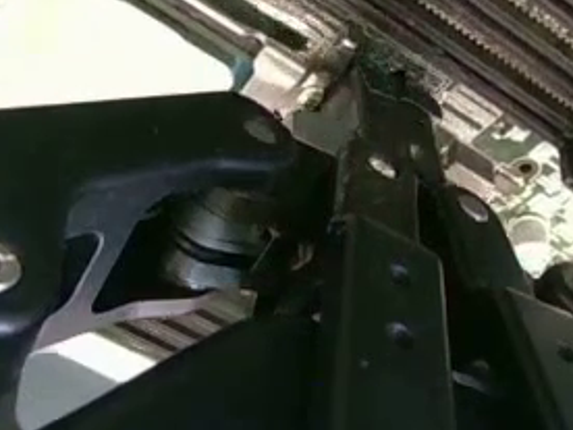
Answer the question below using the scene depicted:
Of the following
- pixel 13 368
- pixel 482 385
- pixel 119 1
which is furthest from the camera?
pixel 119 1

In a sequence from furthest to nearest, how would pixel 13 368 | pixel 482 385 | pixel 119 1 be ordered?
pixel 119 1, pixel 482 385, pixel 13 368

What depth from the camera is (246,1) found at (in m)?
0.146

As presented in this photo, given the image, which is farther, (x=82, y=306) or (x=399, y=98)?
(x=399, y=98)

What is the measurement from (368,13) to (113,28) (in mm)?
46

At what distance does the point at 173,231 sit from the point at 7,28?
0.226 feet

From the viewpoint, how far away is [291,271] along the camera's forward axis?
0.360 feet

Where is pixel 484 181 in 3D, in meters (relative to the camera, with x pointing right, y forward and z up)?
(0.041, 0.168, 0.007)

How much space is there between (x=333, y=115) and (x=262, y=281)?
4.8 centimetres

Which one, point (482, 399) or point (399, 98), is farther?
point (399, 98)

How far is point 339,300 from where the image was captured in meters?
0.084

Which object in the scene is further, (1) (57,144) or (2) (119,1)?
(2) (119,1)

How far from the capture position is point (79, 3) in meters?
0.146

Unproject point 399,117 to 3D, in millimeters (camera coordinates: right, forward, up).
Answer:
(20, 142, 17)

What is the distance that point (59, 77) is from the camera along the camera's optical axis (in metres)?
0.159

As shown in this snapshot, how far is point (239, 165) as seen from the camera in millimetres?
106

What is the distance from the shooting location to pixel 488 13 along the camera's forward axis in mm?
138

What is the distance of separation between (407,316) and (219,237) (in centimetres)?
3.2

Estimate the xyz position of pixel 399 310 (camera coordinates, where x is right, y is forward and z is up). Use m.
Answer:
(0.012, 0.086, -0.010)

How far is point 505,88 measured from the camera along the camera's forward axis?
148 millimetres

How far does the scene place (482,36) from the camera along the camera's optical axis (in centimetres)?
14.3

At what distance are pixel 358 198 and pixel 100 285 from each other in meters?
0.036

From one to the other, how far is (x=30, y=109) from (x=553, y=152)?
10.8 cm
